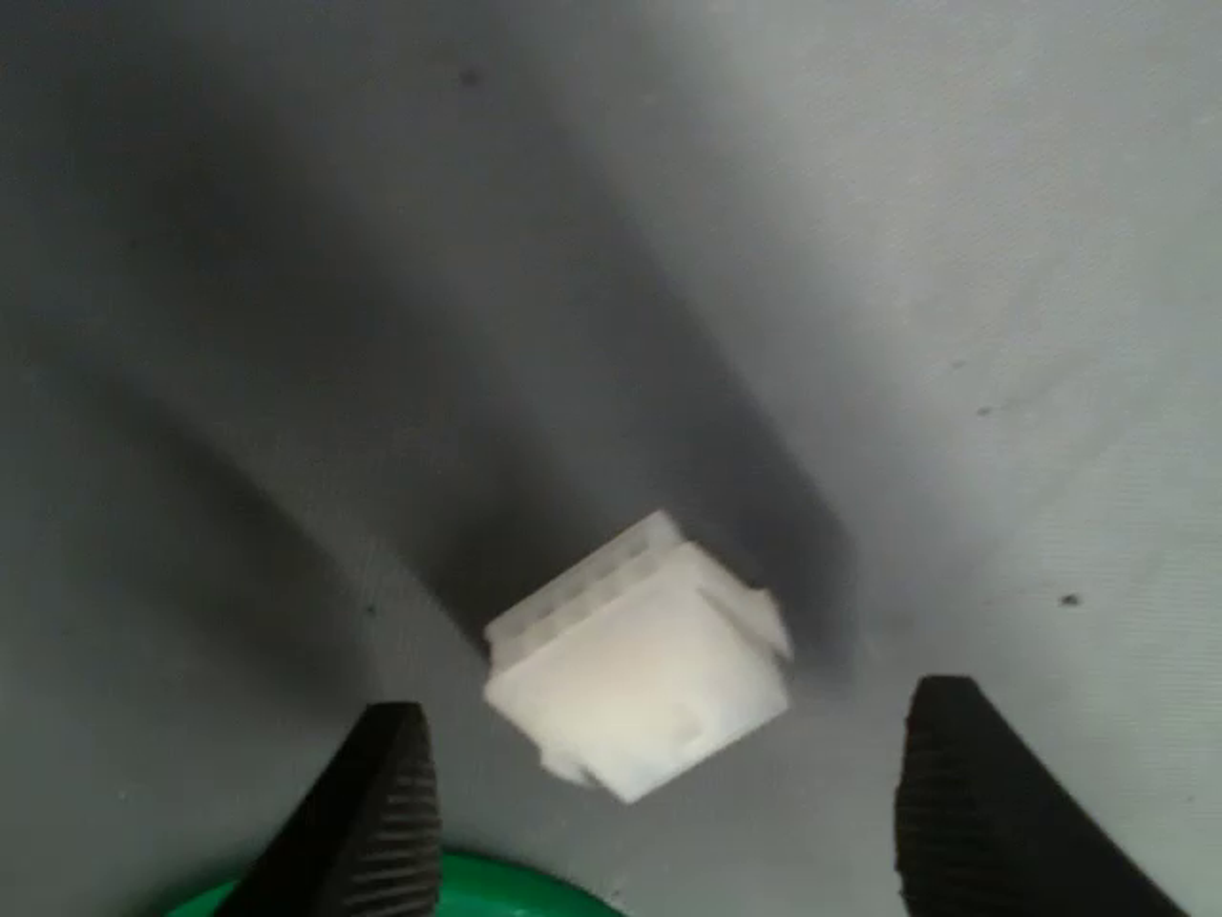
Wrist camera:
**Question:** Where along the depth axis is the green lid seen at (482, 887), counting from the camera? A rough figure will do.
**Answer:** Looks like 14 centimeters.

**Question:** Where along the depth axis is the white terminal seen at (634, 667), counting from the camera? A rough figure will do.
**Answer:** Looks like 13 centimeters.

**Question:** Set the gripper width for the white terminal seen at (634, 667): how wide is it? A rough figure will do.
**Answer:** It's about 3 centimeters across.

